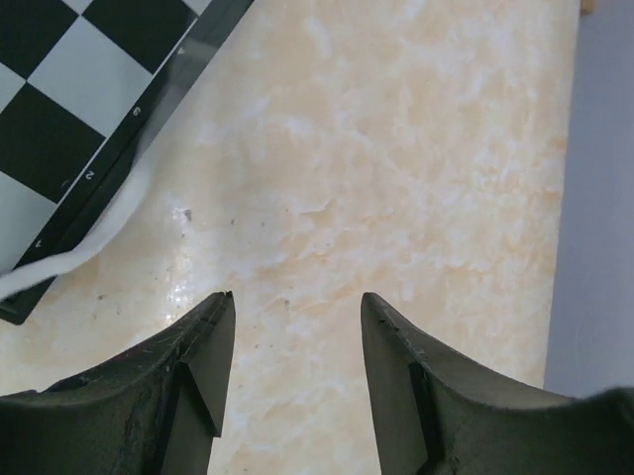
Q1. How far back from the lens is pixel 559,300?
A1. 461 mm.

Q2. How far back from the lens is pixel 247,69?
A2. 239 mm.

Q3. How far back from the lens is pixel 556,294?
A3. 456 mm.

